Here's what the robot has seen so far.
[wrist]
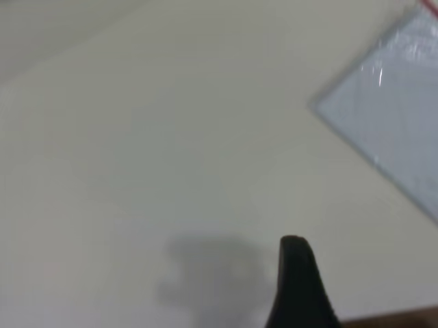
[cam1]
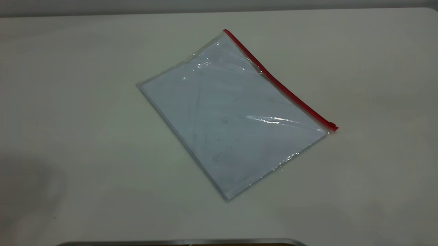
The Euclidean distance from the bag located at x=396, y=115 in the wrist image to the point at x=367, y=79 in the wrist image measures 2.7 in.
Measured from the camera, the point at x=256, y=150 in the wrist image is 24.2 in away.
